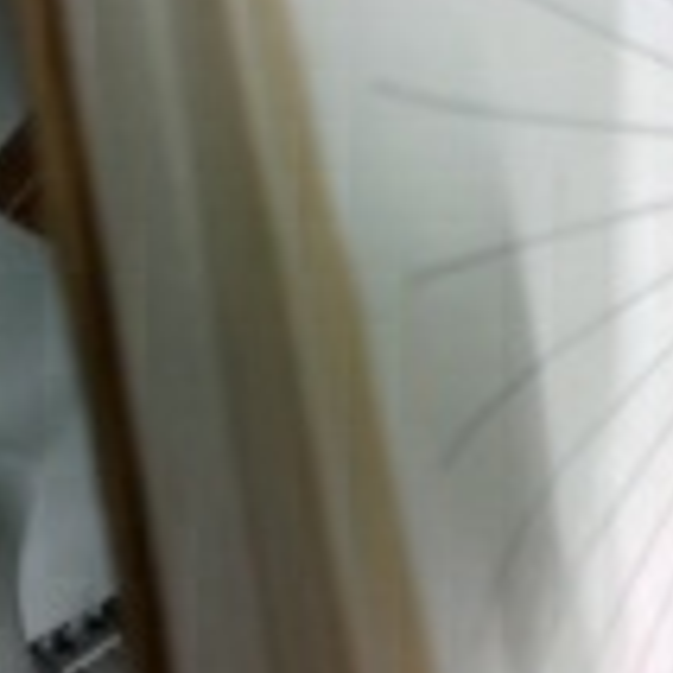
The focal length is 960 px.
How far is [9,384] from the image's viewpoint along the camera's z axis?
0.302 metres

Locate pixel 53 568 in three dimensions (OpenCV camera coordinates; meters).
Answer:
(-0.122, 0.100, 0.416)

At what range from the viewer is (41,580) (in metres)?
0.413

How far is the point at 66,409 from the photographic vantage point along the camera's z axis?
0.337m

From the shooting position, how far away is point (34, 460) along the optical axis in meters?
0.338

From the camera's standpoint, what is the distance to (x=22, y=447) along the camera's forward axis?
1.078ft

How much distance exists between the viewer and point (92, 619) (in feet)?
1.761

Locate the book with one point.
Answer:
(466,352)

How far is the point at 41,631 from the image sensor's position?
1.561 ft

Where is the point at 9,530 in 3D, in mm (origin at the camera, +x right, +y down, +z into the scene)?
(-113, 68, 336)

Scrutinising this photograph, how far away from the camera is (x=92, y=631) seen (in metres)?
0.537
